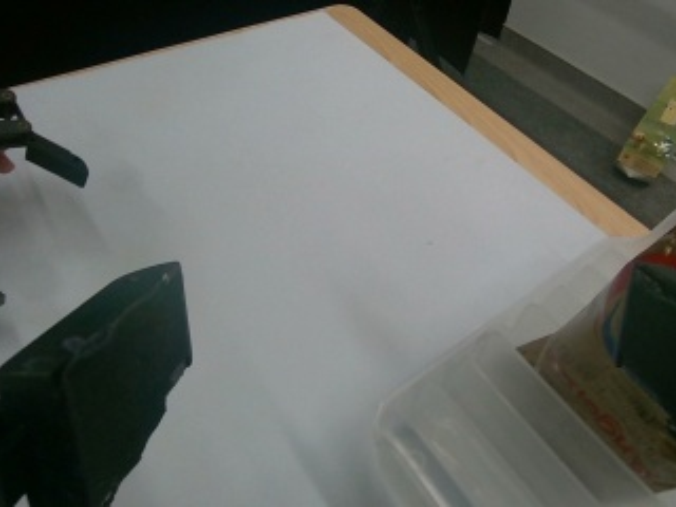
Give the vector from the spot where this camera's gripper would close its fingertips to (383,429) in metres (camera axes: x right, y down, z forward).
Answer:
(0.011, 0.090, 0.142)

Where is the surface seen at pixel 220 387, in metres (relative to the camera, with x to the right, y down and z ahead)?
(-0.071, 0.082, 0.283)

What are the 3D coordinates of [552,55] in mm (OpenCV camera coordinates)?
(764, -703, 1587)

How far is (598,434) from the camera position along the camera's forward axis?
0.199 m

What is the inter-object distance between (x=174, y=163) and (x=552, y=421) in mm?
341

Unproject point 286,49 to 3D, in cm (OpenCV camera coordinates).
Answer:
(-5.6, -22.3, 50.3)

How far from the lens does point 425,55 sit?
1402 millimetres

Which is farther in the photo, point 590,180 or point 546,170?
point 590,180

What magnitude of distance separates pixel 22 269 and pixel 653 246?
1.229 ft

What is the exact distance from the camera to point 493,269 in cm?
34.0

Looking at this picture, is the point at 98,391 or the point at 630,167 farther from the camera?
the point at 630,167

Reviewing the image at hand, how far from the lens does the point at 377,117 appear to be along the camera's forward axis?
443 mm

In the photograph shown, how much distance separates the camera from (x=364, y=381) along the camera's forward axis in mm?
287

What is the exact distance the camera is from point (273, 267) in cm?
33.6

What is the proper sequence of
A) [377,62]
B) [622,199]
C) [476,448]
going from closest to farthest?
[476,448] → [377,62] → [622,199]

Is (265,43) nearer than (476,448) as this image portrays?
No

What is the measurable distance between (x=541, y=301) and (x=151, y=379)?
228 mm

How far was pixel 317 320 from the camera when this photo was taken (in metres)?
0.311

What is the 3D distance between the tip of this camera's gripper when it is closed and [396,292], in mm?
217

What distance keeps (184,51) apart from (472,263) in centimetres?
37.3

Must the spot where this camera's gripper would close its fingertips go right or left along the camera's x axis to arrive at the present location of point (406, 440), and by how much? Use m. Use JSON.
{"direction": "right", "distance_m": 0.025}

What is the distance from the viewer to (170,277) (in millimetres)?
84

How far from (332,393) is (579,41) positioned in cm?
166.7

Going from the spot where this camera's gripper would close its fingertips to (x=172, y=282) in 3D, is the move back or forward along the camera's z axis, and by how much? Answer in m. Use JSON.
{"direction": "back", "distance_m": 0.027}

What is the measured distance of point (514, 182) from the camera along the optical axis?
0.396 metres

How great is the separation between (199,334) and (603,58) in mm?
1656

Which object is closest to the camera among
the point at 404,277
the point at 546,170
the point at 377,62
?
the point at 404,277
